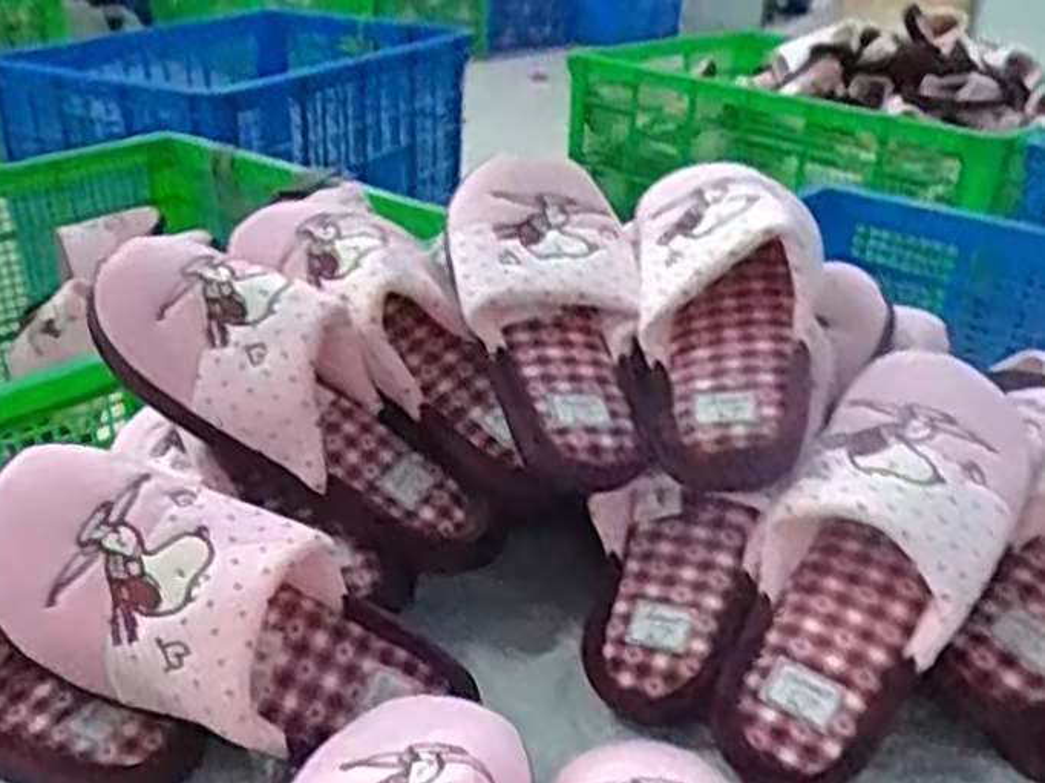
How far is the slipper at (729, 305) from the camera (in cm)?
62.5
